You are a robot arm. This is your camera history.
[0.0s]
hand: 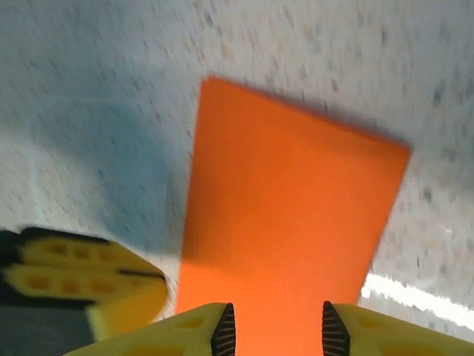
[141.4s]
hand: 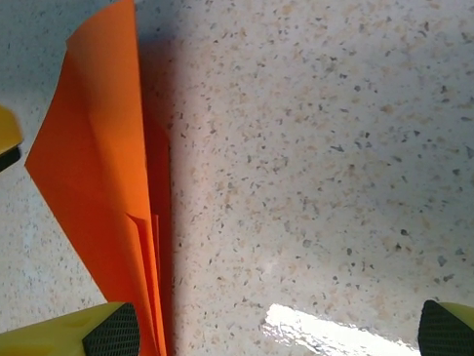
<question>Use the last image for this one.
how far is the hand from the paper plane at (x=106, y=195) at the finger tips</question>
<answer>14.2 centimeters.</answer>
